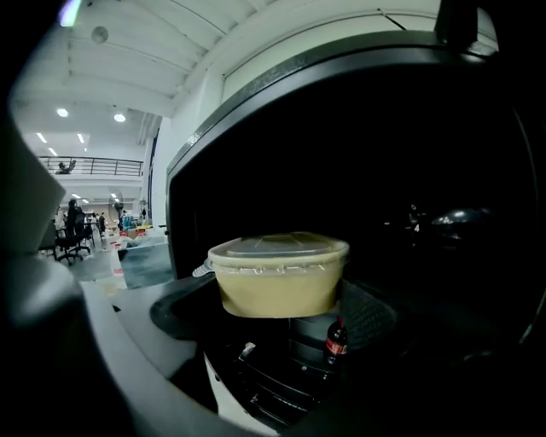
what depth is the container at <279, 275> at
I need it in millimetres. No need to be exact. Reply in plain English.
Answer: The container at <279, 275> is at a depth of 72 millimeters.
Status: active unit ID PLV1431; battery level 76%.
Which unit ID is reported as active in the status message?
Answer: PLV1431
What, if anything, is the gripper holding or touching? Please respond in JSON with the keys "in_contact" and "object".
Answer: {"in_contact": true, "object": "pale yellowish tub with a clear lid"}
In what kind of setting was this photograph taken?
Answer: It was taken indoors, in a large, bright space with a white ceiling and an upper level with a railing.
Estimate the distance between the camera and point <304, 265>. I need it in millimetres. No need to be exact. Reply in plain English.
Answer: By my estimate, point <304, 265> is 72 millimeters from the camera.
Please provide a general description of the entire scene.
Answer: A pale yellowish tub with a clear lid appears in the centre, in front of a large black area with a dark, curved frame. A small dark bottle with a red label is visible below it. To the left, a bright white interior with office chairs, ceiling lights and a railed upper level extends into the background.
